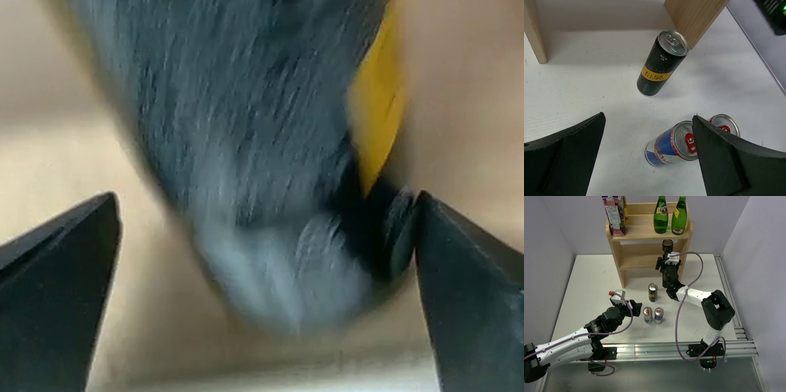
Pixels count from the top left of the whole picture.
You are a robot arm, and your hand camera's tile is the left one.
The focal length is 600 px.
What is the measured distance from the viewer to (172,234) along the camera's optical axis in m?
0.17

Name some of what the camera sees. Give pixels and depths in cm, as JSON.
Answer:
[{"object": "black can", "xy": [227, 34], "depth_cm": 8.0}]

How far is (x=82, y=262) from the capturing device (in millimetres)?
130

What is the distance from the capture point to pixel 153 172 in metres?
0.11

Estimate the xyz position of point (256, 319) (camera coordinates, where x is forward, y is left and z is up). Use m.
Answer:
(0.142, 0.001, -0.028)

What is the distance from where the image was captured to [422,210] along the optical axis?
140mm

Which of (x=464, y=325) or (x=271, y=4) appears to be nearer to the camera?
(x=271, y=4)

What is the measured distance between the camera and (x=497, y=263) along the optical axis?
9.8cm

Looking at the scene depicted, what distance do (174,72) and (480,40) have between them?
147mm

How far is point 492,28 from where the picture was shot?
202mm

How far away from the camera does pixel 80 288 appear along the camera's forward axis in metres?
0.13

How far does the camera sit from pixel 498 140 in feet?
0.57

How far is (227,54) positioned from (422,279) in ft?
0.27

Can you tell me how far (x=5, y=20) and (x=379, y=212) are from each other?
0.681ft

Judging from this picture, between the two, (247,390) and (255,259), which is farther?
(247,390)

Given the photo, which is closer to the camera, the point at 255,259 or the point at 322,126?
the point at 322,126

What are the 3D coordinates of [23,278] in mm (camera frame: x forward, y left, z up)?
(103, 39, -13)

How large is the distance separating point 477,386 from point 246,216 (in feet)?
0.16
